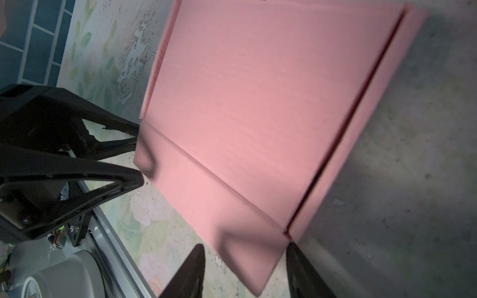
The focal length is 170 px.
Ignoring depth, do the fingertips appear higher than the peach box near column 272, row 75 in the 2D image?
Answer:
No.
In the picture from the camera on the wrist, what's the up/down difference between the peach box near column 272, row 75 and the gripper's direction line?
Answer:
Up 0.083 m.
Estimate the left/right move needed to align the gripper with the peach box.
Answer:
Right 0.017 m.
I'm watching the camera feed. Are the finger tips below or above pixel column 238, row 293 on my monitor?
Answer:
Above.
